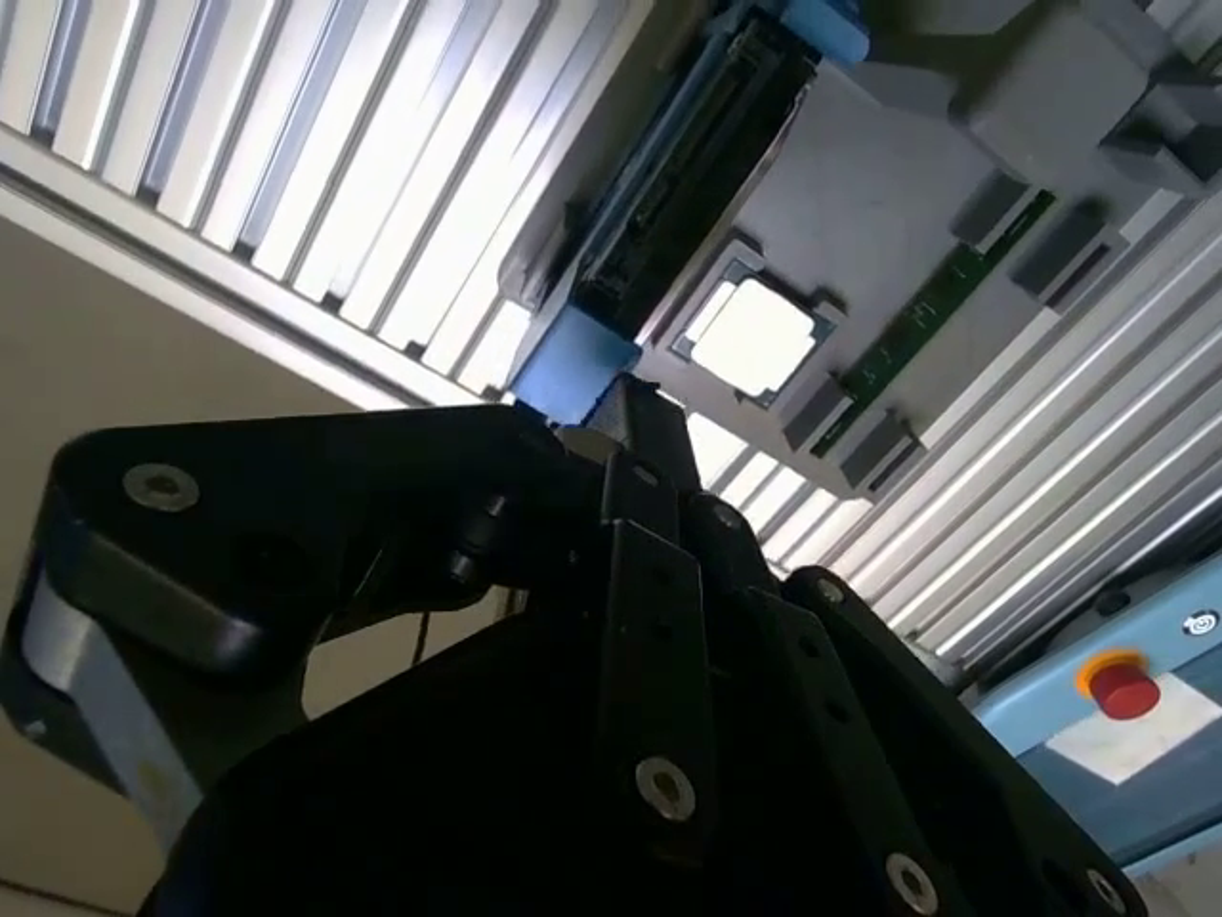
To protect a centred gripper from the red button at (1127, 692), on which side should a bumper pad go, right or left?
Answer:
Right
Of left or right, which half of the picture lacks the thin green memory strip at (965, 268)?
Answer:
Left
Is it true that the red button at (1127, 692) is anywhere but the left half of the image?
Answer:
Yes
